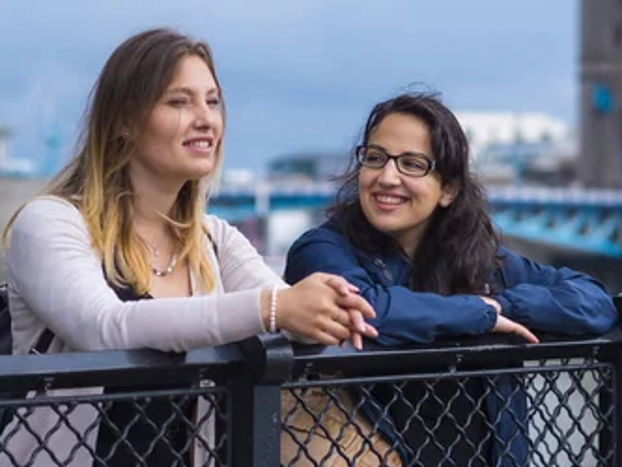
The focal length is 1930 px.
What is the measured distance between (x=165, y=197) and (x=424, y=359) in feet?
1.47

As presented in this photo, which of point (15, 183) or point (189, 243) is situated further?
point (15, 183)

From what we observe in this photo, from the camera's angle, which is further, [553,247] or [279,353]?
[553,247]

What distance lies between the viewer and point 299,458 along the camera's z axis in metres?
2.32

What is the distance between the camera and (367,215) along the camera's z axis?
9.16ft

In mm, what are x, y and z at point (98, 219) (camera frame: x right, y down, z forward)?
(-269, -18, 2452)

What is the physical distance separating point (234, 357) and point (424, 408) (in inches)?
16.6

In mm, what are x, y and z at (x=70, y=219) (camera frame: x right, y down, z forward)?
(-298, -17, 2402)

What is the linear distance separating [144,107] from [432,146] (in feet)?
1.60

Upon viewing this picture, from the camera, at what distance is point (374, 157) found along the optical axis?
2.79 m

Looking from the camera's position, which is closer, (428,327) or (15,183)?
(428,327)

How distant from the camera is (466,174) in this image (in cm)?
280

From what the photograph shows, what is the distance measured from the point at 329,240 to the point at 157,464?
65cm

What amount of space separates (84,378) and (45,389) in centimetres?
4

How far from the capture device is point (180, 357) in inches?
83.4

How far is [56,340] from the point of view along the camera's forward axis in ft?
7.91

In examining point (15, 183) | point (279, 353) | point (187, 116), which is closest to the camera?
point (279, 353)

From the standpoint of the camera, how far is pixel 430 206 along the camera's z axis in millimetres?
2775

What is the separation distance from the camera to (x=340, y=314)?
2.24 m

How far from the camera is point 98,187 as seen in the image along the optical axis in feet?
8.15

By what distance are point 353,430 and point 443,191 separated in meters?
0.52

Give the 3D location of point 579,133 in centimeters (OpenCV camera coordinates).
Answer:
(616, -229, 4399)

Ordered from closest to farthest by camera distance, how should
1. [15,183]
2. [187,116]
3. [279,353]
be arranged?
[279,353] → [187,116] → [15,183]
